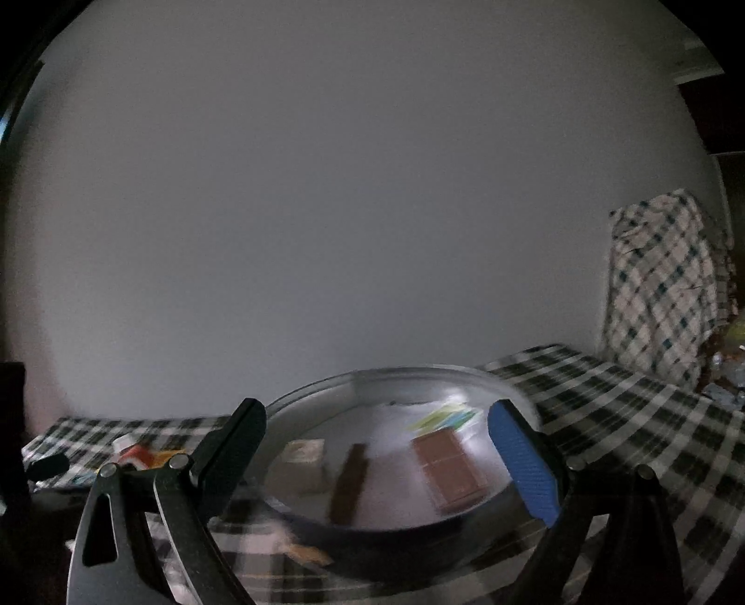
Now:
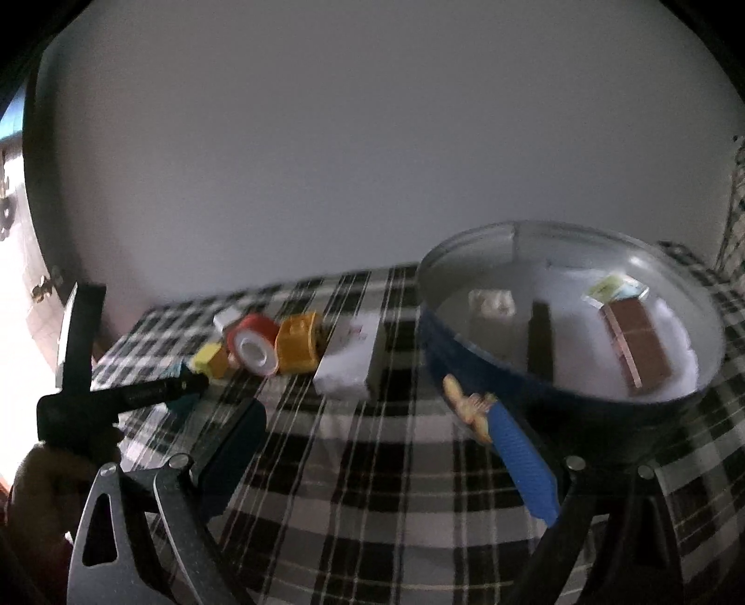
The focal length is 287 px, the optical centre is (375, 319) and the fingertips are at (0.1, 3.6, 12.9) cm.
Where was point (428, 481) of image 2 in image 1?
[255, 580]
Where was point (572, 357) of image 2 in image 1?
[384, 487]
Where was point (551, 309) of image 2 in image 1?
[371, 447]
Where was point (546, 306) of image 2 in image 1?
[364, 447]
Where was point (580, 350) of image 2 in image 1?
[394, 480]
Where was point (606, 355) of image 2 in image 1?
[419, 481]
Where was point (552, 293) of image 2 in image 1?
[386, 430]
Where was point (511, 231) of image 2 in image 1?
[350, 381]
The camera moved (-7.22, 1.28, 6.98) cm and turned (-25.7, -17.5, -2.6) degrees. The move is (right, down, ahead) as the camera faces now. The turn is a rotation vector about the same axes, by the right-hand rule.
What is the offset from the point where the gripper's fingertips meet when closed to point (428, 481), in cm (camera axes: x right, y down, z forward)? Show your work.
Same point in image 1: (255, 580)
Lens distortion: too large to triangulate
Estimated depth ~ 14.6 cm
Right of the camera ~ 3.1 cm
Down from the camera ~ 9.4 cm
From the fingertips = (right, down, depth) - fingertips = (3.1, 9.4, 14.6) - (0.1, 3.6, 12.9) = (3.0, 5.8, 1.7) cm
Between the fingers? no
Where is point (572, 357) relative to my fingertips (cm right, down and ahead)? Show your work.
Same point in image 1: (384, 487)
Lens distortion: too large to triangulate
Estimated depth ~ 18.3 cm
Right of the camera ~ 15.3 cm
Down from the camera ~ 2.9 cm
From the fingertips = (right, down, depth) - fingertips = (15.3, 2.9, 18.3) - (0.1, 3.6, 12.9) = (15.2, -0.7, 5.4) cm
Between the fingers? no
